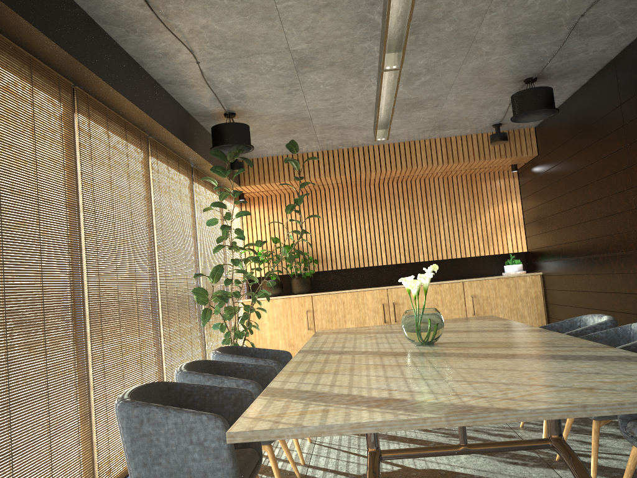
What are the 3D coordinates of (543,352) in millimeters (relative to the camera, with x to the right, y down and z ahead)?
(1213, 612, 2975)

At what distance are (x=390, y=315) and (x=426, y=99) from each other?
372 cm

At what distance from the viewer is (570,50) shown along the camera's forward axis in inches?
217

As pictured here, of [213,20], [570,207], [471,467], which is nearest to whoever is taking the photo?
[471,467]

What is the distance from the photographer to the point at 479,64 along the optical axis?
5659 mm

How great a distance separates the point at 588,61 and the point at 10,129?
5520 mm

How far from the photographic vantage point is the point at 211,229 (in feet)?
25.4

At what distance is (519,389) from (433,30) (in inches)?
140

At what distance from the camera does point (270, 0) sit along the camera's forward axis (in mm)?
4024

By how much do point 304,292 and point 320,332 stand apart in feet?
12.3

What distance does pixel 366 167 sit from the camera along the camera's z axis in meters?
8.61

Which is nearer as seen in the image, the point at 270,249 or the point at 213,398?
the point at 213,398

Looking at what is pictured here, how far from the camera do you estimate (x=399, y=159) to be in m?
8.59

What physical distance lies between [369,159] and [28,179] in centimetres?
647

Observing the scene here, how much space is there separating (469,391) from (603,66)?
208 inches

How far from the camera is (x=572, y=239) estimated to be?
742cm

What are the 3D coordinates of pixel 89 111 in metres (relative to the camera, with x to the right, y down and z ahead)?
(-1.82, -1.01, 4.37)

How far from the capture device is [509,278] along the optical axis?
8.84 metres

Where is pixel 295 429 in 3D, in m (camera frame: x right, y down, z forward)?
(-0.08, 0.65, 1.88)

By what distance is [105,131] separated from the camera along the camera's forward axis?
464cm

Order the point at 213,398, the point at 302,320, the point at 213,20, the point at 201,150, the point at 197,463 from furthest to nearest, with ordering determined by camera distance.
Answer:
the point at 302,320 > the point at 201,150 > the point at 213,20 > the point at 213,398 > the point at 197,463

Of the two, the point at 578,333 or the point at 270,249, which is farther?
the point at 270,249
